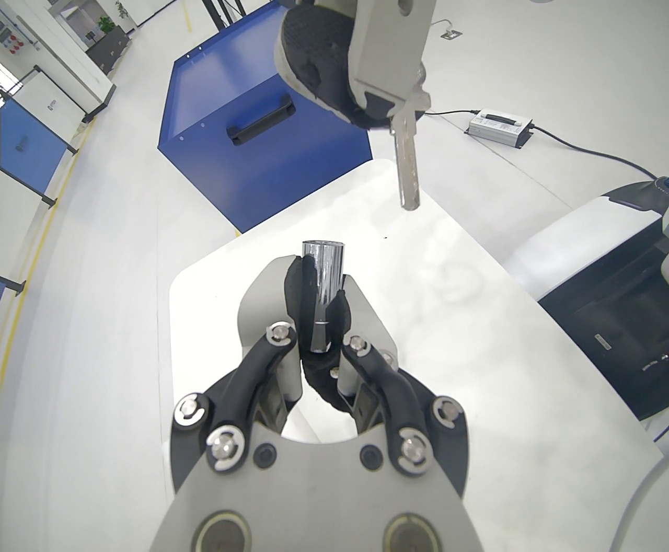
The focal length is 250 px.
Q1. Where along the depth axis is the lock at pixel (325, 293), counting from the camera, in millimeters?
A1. It's 109 millimeters away.

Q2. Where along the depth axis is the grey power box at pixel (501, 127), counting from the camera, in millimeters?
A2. It's 1155 millimeters away.

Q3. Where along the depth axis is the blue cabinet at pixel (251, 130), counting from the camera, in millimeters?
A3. It's 476 millimeters away.

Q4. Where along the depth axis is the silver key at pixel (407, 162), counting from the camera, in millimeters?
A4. It's 91 millimeters away.

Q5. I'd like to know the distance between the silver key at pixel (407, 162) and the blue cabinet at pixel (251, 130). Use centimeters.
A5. Just about 48.6 centimeters.

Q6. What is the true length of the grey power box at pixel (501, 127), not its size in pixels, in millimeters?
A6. I make the grey power box at pixel (501, 127) about 285 millimeters.

